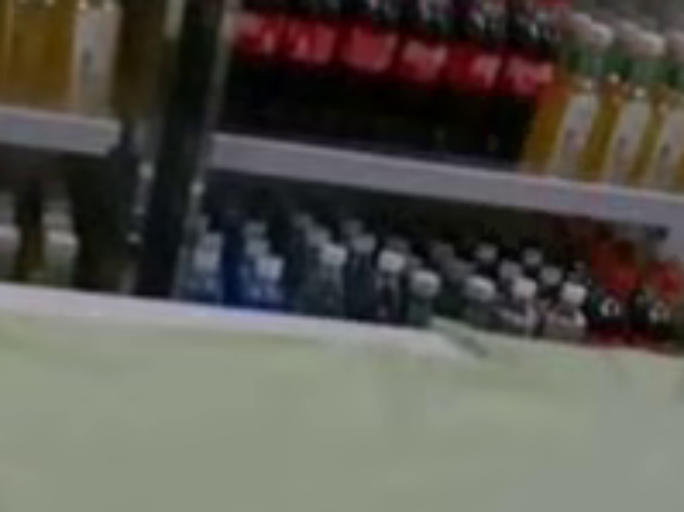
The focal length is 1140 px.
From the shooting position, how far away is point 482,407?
2.030 ft

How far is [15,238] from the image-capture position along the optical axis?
4.350 feet

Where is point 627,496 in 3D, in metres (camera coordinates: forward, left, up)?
(0.566, -0.135, -0.117)

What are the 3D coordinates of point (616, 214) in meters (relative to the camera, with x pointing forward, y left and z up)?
(1.564, -0.345, 0.047)

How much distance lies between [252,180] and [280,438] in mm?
1149

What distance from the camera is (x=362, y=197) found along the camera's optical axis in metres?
1.716

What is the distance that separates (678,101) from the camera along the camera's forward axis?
1.567 meters

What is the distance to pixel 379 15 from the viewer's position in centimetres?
141.0

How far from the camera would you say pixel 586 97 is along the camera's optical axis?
152.3cm

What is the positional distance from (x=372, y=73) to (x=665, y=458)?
0.879 m

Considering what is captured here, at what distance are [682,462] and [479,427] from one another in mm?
111

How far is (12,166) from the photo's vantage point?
4.822 feet

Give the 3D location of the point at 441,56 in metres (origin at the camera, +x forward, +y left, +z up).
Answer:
(1.445, -0.111, 0.233)

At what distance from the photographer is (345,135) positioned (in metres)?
1.446

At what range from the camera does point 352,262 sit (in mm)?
1543

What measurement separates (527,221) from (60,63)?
789 mm
